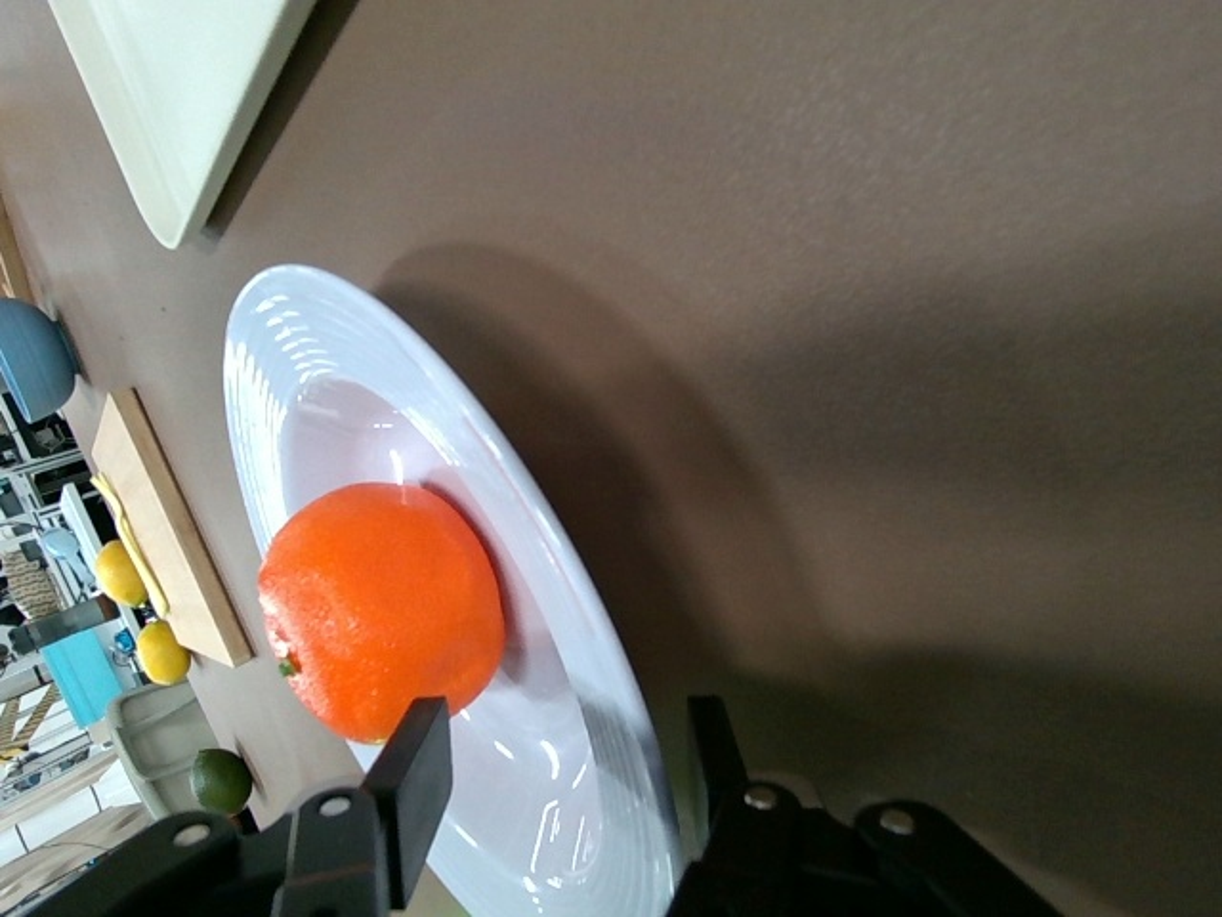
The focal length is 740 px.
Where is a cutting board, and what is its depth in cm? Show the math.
Location: (128, 457)
Endpoints: (105, 405), (220, 659)
Size in the image = √((220 - 105)² + (659 - 405)²) = 279 px
True size ≈ 23.4 cm
Depth = focal length × true size / size in the image = 740 × 23.4 / 279 = 62.1 cm
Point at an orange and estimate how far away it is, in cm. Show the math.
Location: (379, 597)
Endpoints: (274, 648), (492, 564)
Size in the image = √((492 - 274)² + (648 - 564)²) = 234 px
True size ≈ 6.3 cm
Depth = focal length × true size / size in the image = 740 × 6.3 / 234 = 19.9 cm
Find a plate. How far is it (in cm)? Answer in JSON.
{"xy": [558, 826], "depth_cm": 21.0}
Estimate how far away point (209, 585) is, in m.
0.591
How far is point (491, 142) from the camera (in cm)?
16.1
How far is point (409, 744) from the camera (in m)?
0.137
